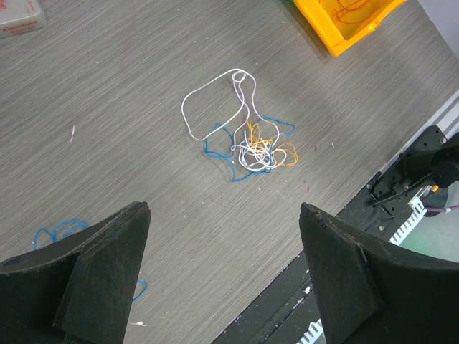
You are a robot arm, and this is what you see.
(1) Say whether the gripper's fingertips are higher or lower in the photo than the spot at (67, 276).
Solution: Higher
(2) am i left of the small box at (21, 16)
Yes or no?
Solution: No
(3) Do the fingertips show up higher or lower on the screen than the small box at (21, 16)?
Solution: Lower
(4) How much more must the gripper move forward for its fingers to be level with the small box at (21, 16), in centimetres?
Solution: Around 31.9 cm
